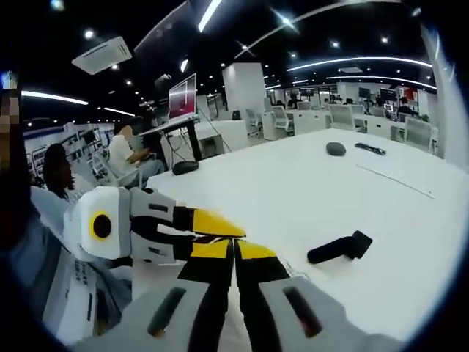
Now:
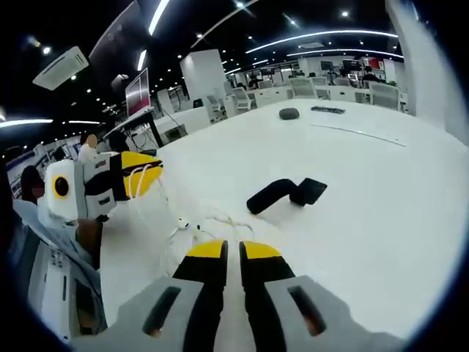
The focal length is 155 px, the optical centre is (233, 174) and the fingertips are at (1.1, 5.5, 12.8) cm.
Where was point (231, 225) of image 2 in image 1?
[292, 273]
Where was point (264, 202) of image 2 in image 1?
[324, 255]
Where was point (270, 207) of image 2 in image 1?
[329, 261]
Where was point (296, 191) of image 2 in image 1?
[352, 246]
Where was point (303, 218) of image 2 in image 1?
[352, 271]
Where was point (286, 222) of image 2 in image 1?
[339, 273]
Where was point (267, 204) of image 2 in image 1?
[326, 257]
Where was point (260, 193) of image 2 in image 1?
[322, 248]
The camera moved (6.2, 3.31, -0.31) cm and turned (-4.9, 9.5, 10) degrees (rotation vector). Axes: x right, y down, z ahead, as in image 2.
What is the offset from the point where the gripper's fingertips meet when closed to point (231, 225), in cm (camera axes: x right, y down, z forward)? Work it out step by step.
In image 1: (292, 273)
Lens distortion: too large to triangulate
Estimated depth ≈ 17.0 cm
Right of the camera ≈ -0.2 cm
Down from the camera ≈ 5.8 cm
Offset = (right, down, depth) - fingertips = (-0.2, 5.8, 17.0) - (1.1, 5.5, 12.8) = (-1.3, 0.3, 4.2) cm
Between the fingers? no
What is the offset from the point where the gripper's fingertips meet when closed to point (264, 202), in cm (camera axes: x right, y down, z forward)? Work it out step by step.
In image 1: (324, 255)
Lens distortion: too large to triangulate
Estimated depth ≈ 16.4 cm
Right of the camera = (x - centre x) × depth / focal length = (264 - 233) × 16.4 / 155 = 3.3 cm
Down from the camera = (y - centre y) × depth / focal length = (202 - 174) × 16.4 / 155 = 3.0 cm
Offset = (right, down, depth) - fingertips = (3.3, 3.0, 16.4) - (1.1, 5.5, 12.8) = (2.2, -2.5, 3.6) cm
Between the fingers? no
